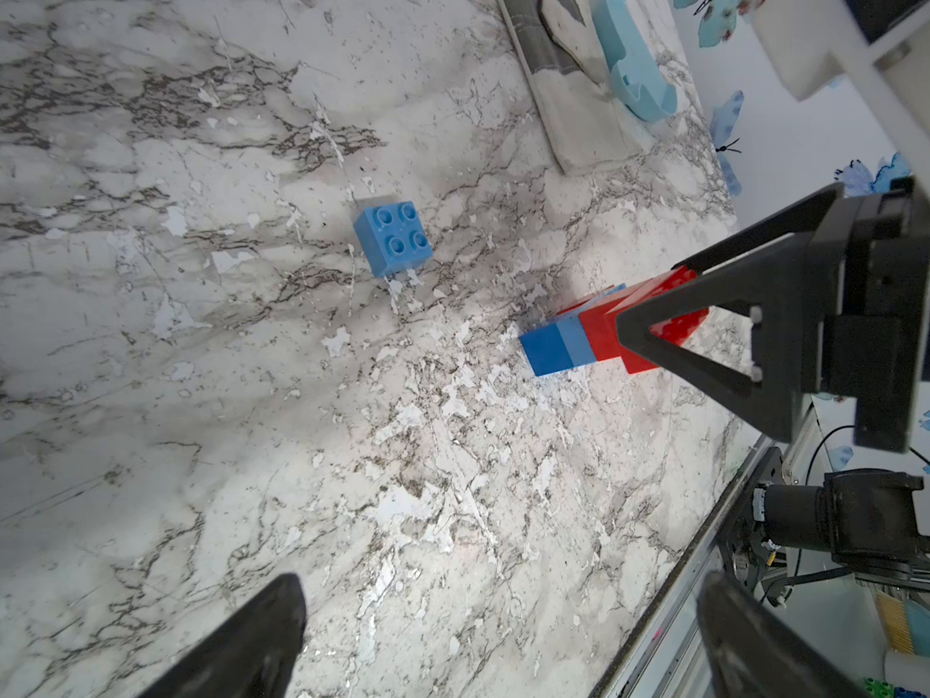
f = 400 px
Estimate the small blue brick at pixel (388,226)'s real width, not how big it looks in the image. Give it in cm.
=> ~3.6 centimeters
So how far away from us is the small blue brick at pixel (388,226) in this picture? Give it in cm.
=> ~22.0 centimeters
